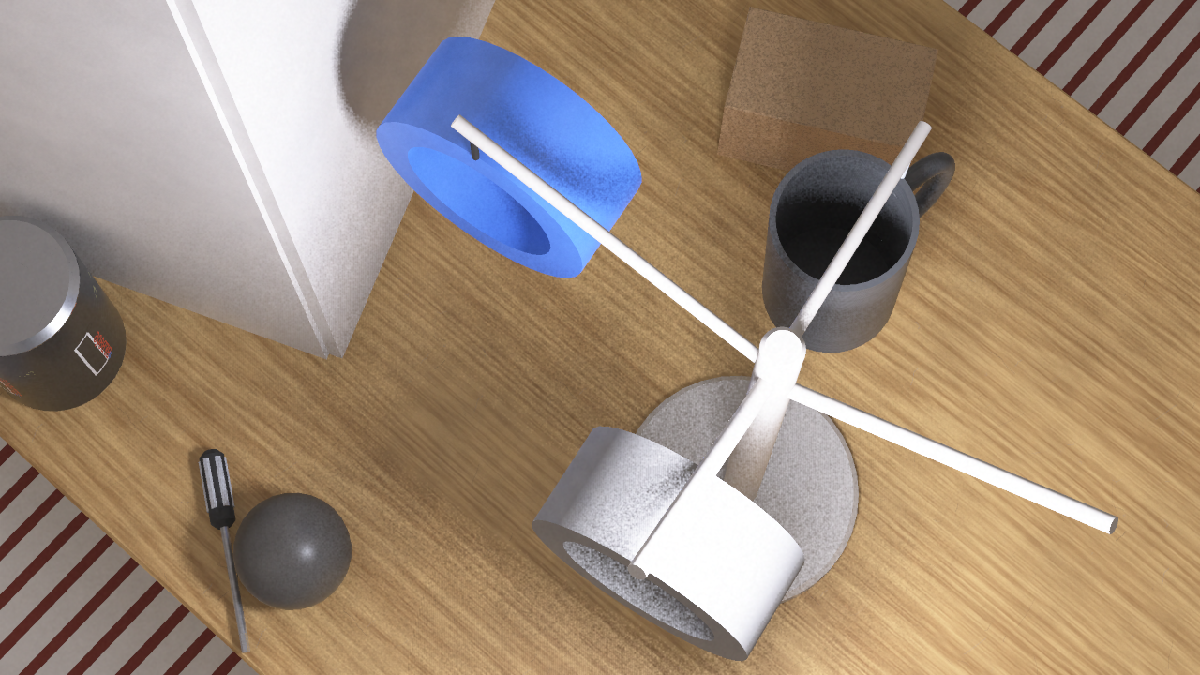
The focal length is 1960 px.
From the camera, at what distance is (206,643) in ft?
5.505

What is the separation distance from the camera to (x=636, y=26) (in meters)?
1.136

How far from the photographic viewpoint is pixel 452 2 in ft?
3.413

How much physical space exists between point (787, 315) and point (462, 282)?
0.226 meters

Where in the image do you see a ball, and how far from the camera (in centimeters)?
(292,551), 98.2 centimeters

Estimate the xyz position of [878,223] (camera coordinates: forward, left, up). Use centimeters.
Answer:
(94.3, -13.4, 5.5)

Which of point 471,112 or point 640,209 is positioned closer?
point 471,112

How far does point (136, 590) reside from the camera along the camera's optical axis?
5.551ft

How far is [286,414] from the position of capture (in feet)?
3.494

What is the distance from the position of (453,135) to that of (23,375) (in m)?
0.310

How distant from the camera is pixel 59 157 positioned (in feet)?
2.943

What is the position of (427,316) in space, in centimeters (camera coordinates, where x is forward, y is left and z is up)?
(108.2, 9.5, 1.2)

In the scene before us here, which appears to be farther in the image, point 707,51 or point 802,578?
point 707,51

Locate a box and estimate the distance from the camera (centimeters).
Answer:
(821, 92), 105.1 centimeters

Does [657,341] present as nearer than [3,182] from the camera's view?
No

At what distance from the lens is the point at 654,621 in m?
0.877

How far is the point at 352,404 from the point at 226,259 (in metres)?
0.142

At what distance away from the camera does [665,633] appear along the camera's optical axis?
3.377ft

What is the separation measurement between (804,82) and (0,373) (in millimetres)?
446
